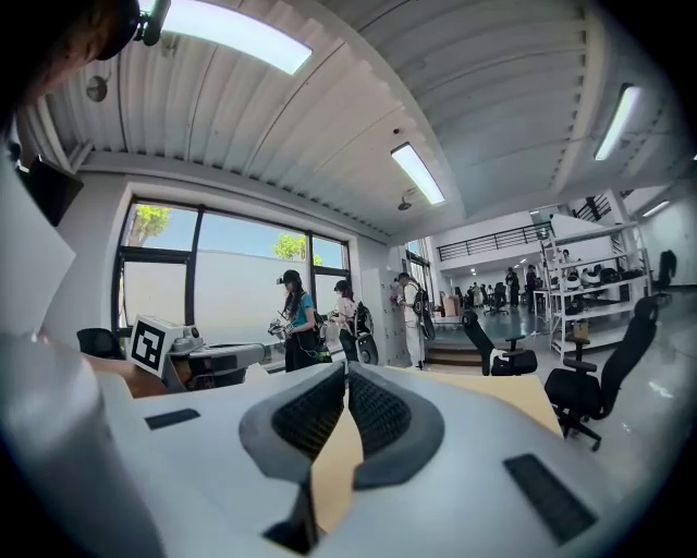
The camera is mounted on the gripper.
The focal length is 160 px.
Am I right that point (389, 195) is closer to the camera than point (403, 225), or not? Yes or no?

Yes

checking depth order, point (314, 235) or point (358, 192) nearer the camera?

Point (358, 192)

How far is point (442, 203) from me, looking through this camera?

About 2.55 m

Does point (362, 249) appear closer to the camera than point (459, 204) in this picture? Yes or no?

No

